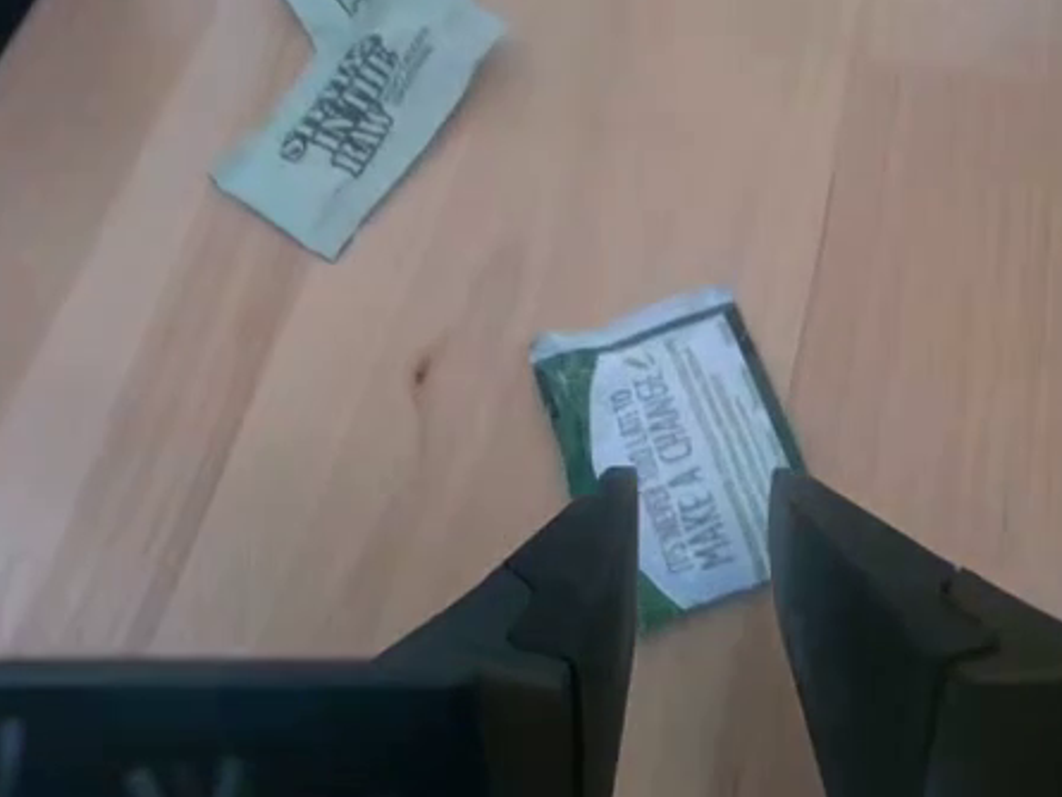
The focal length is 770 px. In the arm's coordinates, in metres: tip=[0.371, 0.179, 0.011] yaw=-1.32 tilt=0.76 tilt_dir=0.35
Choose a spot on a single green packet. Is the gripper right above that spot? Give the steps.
Single green packet: pixel (669, 445)
Going straight down, the gripper lands at: (710, 537)
Gap right in the image: about -0.005 m
Gap up in the image: about 0.015 m
Image right, in the arm's axes = (cos(yaw), sin(yaw)) = (cos(-1.32), sin(-1.32)) = (0.248, -0.969)
Image up, in the arm's axes = (-sin(yaw), cos(yaw)) = (0.969, 0.248)
Move = gap right * image right + gap up * image up = -0.005 * (0.248, -0.969) + 0.015 * (0.969, 0.248) = (0.013, 0.009) m
New position = tip + move = (0.371, 0.179) + (0.013, 0.009) = (0.384, 0.188) m
Length of the move = sqrt(0.013^2 + 0.009^2) = 0.016 m
Lined up (within 0.02 m)? 0.016 < 0.02, so yes
